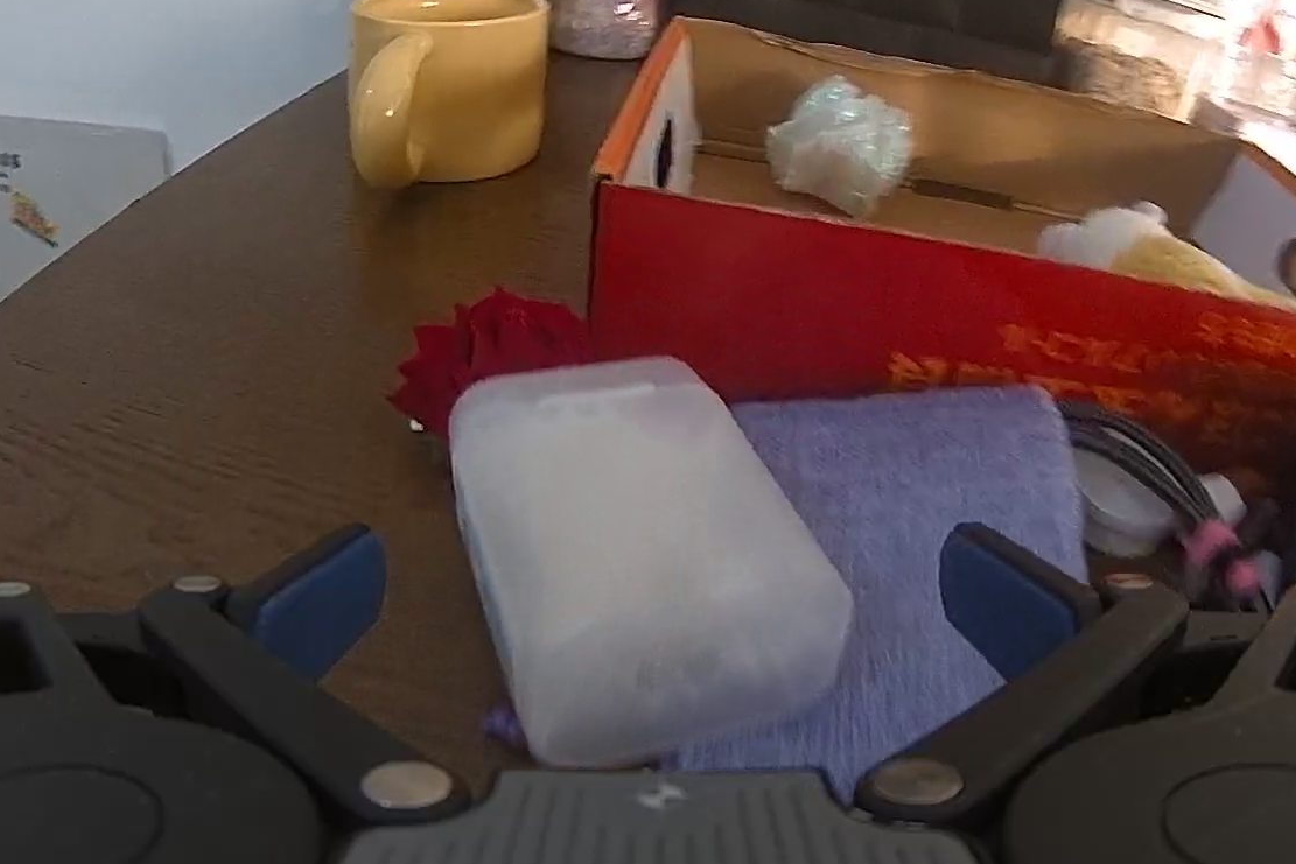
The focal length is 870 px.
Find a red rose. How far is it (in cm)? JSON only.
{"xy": [496, 344], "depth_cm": 22.9}
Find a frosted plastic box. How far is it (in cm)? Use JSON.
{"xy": [636, 554], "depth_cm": 15.8}
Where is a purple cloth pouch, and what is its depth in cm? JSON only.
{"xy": [916, 507], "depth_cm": 20.1}
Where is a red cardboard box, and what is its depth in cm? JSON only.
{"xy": [904, 321], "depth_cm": 23.7}
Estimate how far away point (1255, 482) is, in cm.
24.1
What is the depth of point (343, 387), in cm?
25.8
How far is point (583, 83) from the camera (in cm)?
55.3
